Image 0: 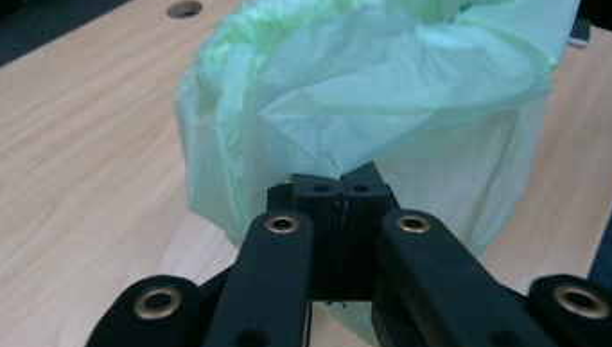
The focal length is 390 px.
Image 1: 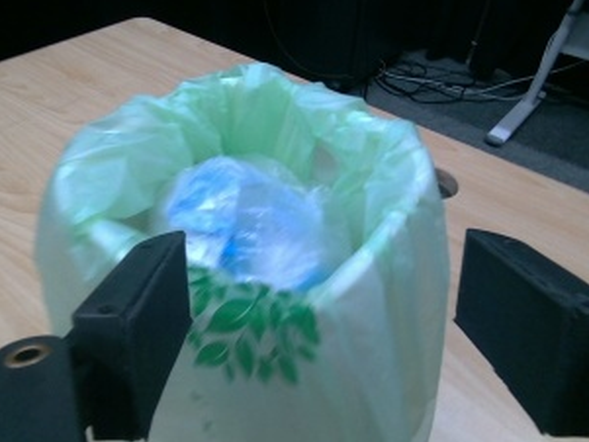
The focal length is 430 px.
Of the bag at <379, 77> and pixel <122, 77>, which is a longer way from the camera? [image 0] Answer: pixel <122, 77>
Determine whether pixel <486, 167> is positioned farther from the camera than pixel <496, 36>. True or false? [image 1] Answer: false
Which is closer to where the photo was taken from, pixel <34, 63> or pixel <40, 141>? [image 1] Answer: pixel <40, 141>
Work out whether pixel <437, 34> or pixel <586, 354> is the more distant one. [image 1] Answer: pixel <437, 34>
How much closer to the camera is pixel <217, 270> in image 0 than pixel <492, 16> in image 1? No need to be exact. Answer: 1561 mm
